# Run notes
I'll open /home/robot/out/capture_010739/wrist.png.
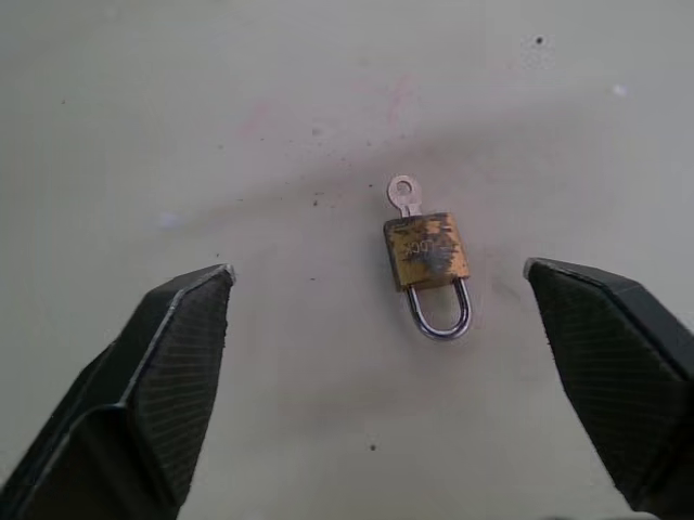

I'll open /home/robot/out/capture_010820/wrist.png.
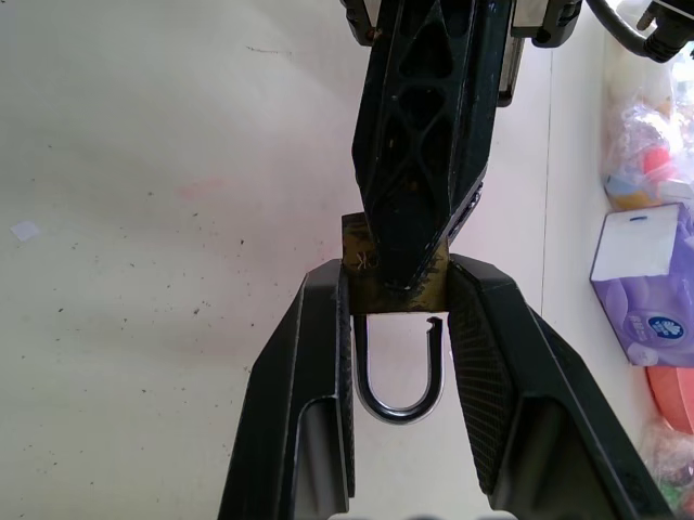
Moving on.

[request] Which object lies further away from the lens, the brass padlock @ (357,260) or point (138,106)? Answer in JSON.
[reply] {"answer": "point (138,106)"}
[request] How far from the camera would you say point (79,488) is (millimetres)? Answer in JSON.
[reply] {"answer_mm": 109}
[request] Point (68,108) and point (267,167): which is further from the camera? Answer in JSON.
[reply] {"answer": "point (267,167)"}
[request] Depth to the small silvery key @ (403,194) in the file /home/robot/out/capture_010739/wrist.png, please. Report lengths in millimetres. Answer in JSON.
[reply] {"answer_mm": 150}
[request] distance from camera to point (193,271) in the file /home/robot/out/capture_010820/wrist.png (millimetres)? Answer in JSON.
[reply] {"answer_mm": 137}
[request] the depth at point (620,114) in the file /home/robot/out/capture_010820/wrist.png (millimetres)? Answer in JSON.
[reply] {"answer_mm": 386}
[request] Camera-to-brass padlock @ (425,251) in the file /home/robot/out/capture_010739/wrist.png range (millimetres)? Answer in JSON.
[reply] {"answer_mm": 137}
